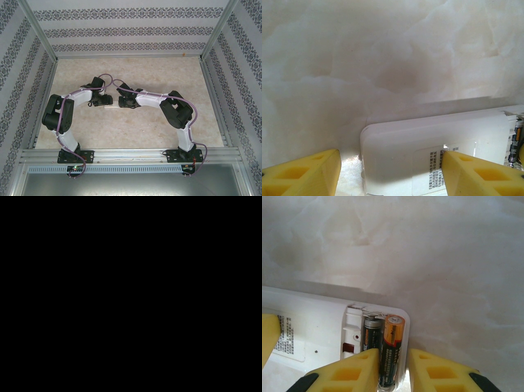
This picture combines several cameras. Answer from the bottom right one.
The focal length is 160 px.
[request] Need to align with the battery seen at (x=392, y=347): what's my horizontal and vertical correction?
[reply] left 0.001 m / up 0.010 m
